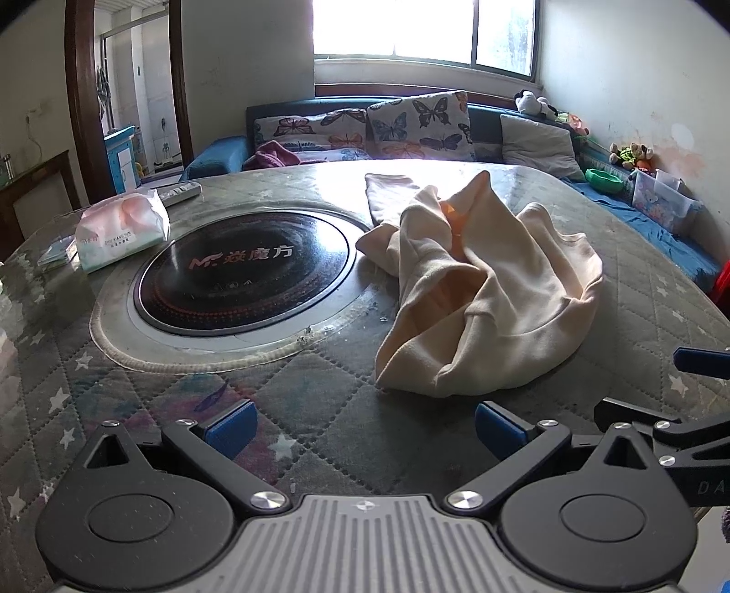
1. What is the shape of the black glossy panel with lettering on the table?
Round, like a disc.
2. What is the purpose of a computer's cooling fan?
A cooling fan moves air through the computer to carry heat away from its components.
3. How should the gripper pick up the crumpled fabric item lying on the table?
It should pinch a raised fold of the fabric gently and lift it slowly so that it does not snag.
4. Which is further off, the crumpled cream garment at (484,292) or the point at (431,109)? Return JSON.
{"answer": "point at (431,109)"}
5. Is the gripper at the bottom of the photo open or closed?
The gripper is open, with its two blue-padded fingers held apart.
